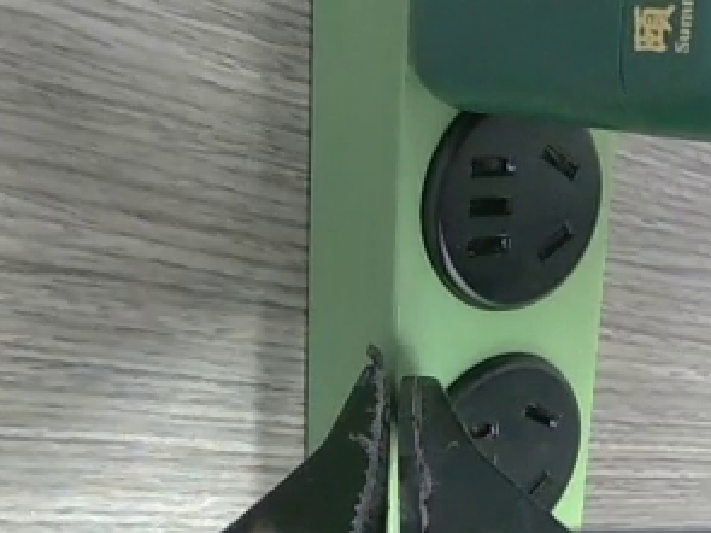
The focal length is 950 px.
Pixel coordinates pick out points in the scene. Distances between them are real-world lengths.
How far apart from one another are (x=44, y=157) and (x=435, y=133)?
0.058 metres

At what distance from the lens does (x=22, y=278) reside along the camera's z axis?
146 millimetres

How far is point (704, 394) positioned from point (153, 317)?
0.487ft

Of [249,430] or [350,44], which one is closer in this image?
[350,44]

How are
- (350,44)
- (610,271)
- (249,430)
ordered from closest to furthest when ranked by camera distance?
1. (350,44)
2. (249,430)
3. (610,271)

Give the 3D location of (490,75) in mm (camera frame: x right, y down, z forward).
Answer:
(17, -24, 119)

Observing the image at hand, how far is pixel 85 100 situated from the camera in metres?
0.146

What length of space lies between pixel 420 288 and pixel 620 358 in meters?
0.089

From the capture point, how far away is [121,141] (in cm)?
15.0

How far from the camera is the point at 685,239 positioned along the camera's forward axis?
222mm

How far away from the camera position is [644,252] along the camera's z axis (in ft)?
0.705

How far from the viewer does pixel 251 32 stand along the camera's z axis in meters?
0.157

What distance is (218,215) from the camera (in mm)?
160

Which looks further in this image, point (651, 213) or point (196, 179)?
point (651, 213)

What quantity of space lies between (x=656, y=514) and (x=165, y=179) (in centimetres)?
15.7

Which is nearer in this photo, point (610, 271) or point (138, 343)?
point (138, 343)

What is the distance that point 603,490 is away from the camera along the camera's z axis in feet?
0.739

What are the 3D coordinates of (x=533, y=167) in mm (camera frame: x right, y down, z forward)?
(29, -16, 152)

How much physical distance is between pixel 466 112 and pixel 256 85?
0.037m

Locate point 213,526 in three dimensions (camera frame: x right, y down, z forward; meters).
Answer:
(-0.025, 0.047, 0.172)

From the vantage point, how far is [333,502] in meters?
0.091

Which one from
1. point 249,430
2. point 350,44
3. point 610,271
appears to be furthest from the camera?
point 610,271

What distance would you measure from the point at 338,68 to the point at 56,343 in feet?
0.204
